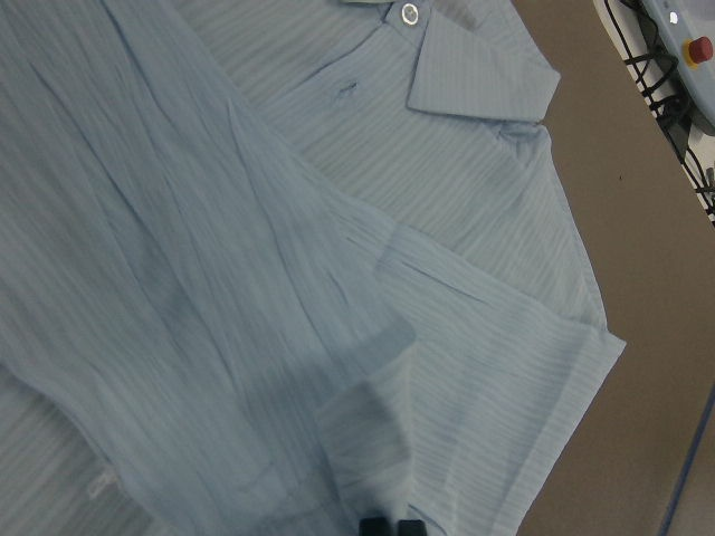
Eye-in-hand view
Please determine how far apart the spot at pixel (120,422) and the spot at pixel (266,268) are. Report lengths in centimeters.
That's roughly 7.9 cm.
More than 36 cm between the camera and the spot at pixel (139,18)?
No
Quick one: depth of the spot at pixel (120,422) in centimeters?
Estimated at 19.0 cm.
